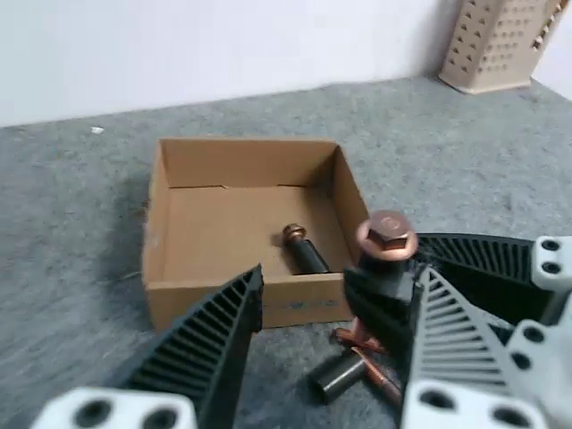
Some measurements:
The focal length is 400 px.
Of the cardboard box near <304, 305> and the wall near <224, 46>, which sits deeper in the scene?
wall
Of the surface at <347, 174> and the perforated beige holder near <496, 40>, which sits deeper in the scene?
perforated beige holder near <496, 40>
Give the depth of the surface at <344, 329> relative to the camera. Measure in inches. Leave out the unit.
11
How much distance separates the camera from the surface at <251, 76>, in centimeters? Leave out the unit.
49
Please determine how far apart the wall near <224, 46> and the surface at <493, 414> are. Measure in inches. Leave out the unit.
18
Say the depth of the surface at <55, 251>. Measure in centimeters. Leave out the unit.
30
